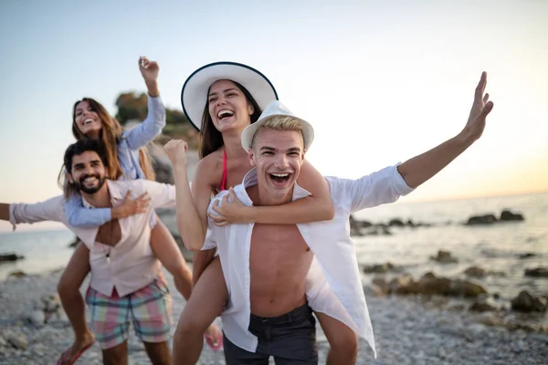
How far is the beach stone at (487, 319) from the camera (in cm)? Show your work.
Endpoints: (475, 318), (499, 318)
Physical span: about 38.5 cm
Span in pixels = 499 - 475 = 24 px
Focal length: about 430 px
Depth = focal length * physical span / span in pixels = 430 * 38.5 / 24 = 689.8 cm
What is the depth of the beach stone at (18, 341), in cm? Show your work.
Endpoints: (6, 338), (28, 343)
Physical span: about 32.4 cm
Span in pixels = sqrt((28 - 6)^2 + (343 - 338)^2) = 23 px
Depth = focal length * physical span / span in pixels = 430 * 32.4 / 23 = 605.7 cm
